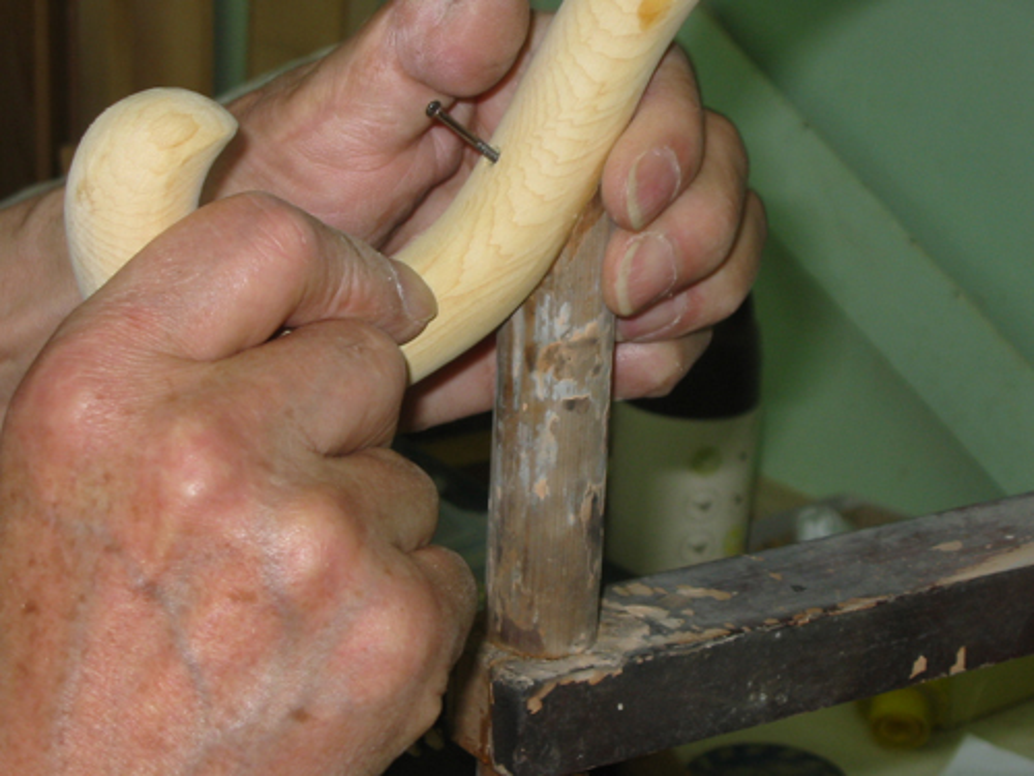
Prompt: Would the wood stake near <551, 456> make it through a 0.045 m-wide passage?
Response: yes

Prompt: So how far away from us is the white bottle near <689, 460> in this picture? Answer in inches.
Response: 25.0

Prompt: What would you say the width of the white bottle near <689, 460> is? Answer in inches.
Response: 2.4

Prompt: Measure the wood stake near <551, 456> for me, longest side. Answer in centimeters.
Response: 9.0

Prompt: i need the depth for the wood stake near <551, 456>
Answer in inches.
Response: 12.1

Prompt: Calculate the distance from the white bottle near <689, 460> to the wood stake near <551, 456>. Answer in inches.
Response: 13.1

